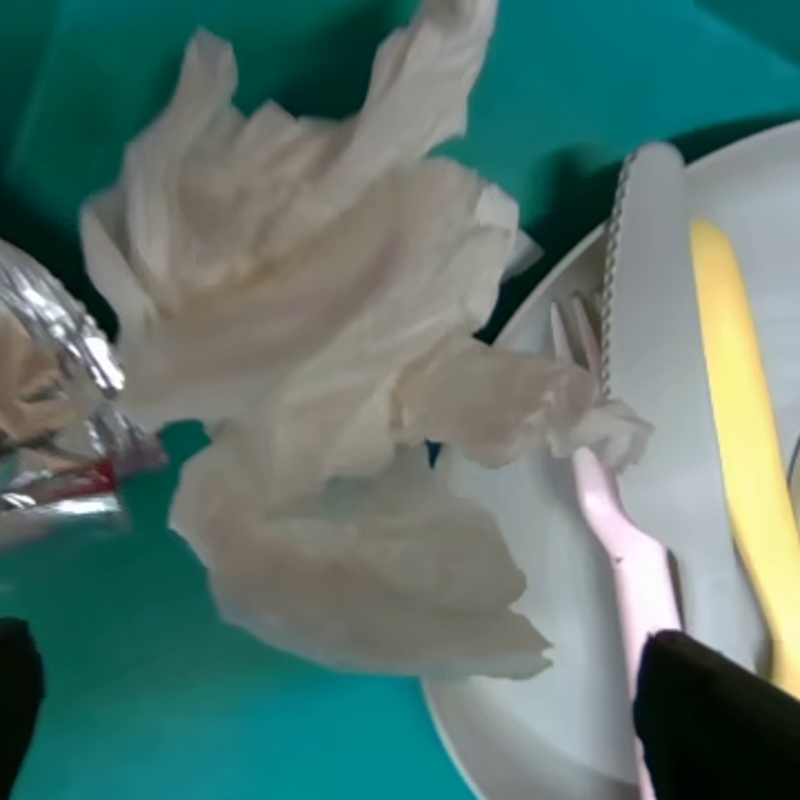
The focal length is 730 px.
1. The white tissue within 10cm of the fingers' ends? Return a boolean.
True
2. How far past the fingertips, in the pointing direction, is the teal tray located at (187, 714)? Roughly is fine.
5cm.
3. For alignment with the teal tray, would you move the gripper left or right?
Left.
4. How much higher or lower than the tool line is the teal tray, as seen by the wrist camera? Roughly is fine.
7cm down.
